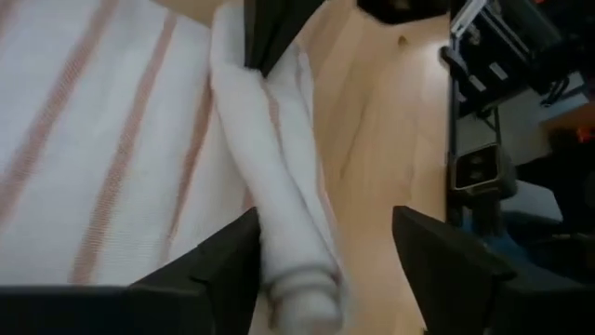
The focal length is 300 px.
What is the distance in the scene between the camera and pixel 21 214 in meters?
0.122

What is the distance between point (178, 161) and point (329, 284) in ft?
0.362

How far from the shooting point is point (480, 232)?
0.268m

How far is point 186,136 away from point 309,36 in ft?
0.527

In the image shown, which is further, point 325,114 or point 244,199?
point 325,114

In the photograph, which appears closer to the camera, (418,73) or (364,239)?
(364,239)

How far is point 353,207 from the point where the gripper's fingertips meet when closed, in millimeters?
126

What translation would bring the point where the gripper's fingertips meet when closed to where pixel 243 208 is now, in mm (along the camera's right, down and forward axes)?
(-43, 2, 62)

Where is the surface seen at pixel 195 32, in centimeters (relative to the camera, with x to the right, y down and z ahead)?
(-6.9, -9.3, 19.9)

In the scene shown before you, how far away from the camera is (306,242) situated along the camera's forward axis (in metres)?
0.098

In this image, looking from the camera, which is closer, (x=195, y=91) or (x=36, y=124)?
(x=36, y=124)

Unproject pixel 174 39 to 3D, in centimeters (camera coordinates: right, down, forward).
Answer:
(-7.9, -8.3, 18.8)

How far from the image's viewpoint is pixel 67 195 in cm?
13.3

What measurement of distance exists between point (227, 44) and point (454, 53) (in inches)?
16.10

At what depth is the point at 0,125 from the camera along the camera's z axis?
129mm

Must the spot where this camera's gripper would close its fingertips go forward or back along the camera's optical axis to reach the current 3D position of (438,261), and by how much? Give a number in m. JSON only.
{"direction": "back", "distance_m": 0.033}

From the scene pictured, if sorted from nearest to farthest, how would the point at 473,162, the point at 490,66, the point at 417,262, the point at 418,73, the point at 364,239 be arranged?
the point at 417,262 < the point at 364,239 < the point at 473,162 < the point at 418,73 < the point at 490,66

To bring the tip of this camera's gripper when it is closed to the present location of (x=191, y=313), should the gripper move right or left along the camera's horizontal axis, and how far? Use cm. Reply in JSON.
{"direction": "left", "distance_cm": 2.9}

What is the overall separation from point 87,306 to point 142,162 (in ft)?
0.434

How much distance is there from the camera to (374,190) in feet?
0.822

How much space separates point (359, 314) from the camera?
0.659 feet

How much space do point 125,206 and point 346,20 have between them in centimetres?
28.3

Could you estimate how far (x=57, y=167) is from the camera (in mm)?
134

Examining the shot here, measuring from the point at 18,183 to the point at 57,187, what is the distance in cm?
1.3

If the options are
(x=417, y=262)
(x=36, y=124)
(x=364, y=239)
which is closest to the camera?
(x=417, y=262)

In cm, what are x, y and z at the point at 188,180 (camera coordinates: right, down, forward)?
(-6.1, 0.5, 16.3)

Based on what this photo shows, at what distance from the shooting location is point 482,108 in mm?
725
